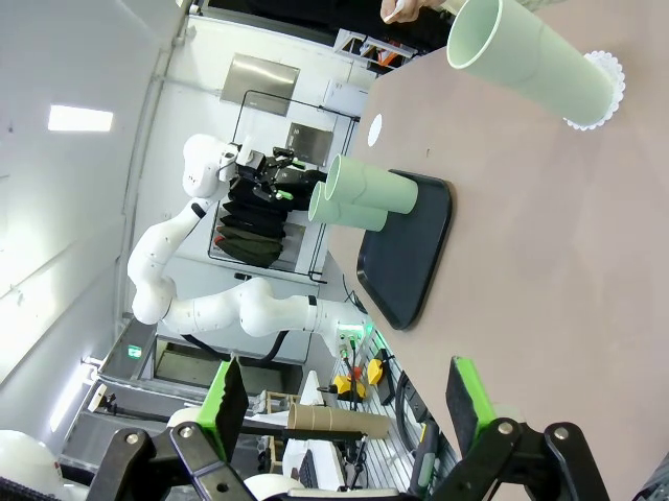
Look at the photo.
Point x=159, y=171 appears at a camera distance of 409cm.
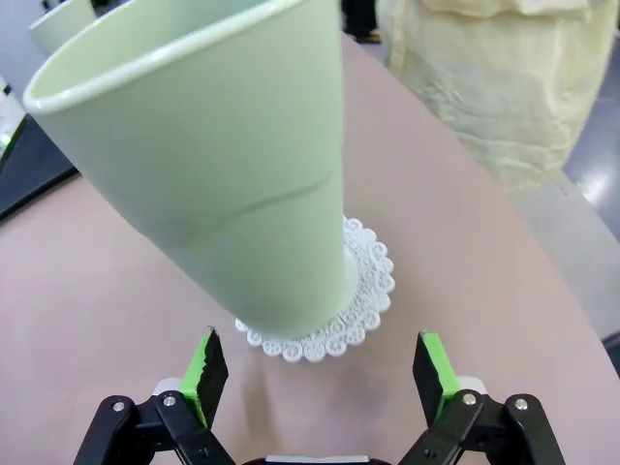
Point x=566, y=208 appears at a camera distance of 117cm.
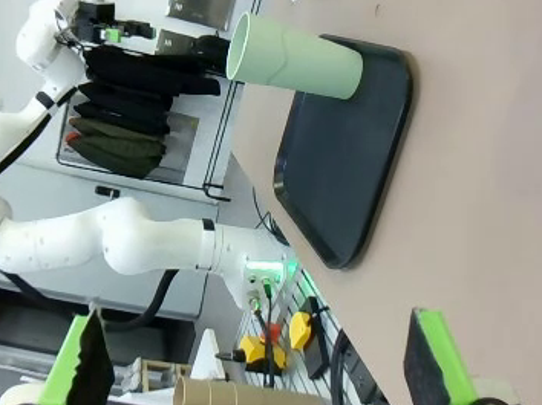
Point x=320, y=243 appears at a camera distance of 70cm.
